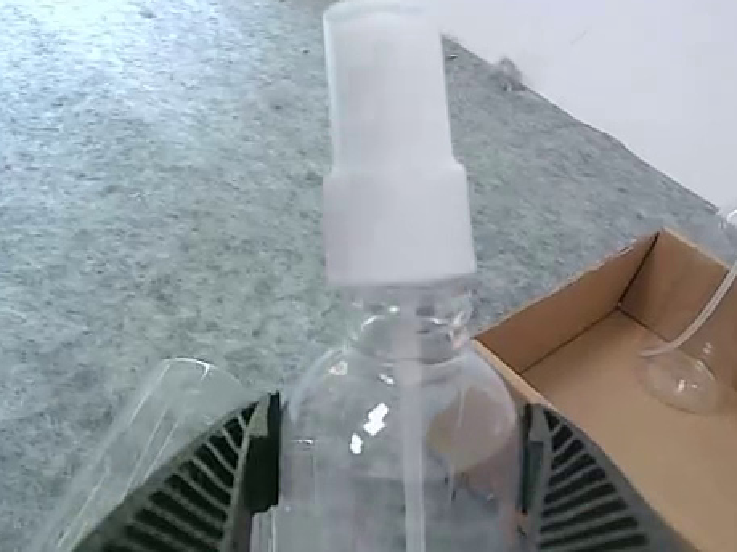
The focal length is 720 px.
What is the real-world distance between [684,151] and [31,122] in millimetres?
412

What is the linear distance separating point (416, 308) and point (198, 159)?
1.015 ft

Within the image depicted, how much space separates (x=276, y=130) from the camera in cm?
44.2

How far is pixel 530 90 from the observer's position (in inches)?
22.65

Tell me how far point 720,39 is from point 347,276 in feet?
1.44

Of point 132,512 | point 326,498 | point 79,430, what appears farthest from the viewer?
point 79,430

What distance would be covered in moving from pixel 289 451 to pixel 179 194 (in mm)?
270

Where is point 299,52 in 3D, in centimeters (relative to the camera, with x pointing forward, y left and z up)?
(53.9, 5.1, 16.6)

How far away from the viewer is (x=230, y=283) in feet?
1.08

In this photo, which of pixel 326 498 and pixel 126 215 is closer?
pixel 326 498

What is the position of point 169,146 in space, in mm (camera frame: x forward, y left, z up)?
(404, 110, 72)

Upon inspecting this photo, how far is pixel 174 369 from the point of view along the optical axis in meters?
0.28

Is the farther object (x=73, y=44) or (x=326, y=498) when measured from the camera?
(x=73, y=44)

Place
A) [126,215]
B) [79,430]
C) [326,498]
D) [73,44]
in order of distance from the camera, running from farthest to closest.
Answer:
[73,44]
[126,215]
[79,430]
[326,498]

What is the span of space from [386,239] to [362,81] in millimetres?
25

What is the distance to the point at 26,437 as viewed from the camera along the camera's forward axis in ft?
0.82

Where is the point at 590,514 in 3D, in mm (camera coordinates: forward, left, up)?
(100, -31, -33)

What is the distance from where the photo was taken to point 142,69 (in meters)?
0.47

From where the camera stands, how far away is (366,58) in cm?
11.2

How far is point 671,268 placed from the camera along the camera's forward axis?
1.096ft

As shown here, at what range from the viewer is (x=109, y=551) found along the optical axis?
3.62 inches

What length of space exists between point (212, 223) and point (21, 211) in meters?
0.09
